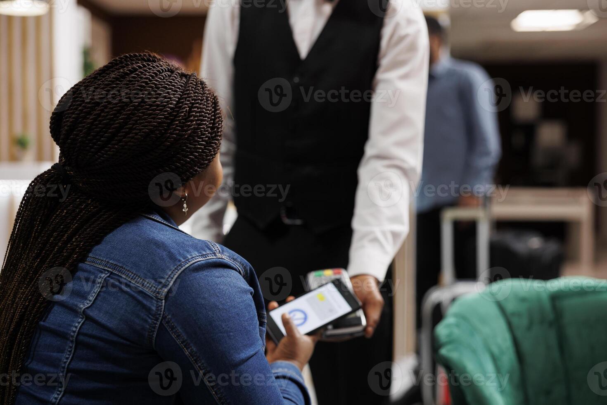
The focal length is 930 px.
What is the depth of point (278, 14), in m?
1.903
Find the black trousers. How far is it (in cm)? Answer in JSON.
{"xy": [435, 252], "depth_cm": 343.4}
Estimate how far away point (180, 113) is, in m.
1.483
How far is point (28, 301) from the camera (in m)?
1.469
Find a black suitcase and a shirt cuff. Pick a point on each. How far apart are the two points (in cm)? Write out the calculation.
Black suitcase: pixel (526, 254), depth ≈ 385.1 cm
Shirt cuff: pixel (369, 263), depth ≈ 178.5 cm
Offset across the image ≈ 80.2 cm
Depth offset = 385.1 - 178.5 = 206.6 cm
Straight-line distance = √(offset across the image² + depth offset²) = √(80.2² + 206.6²) = 221.6 cm
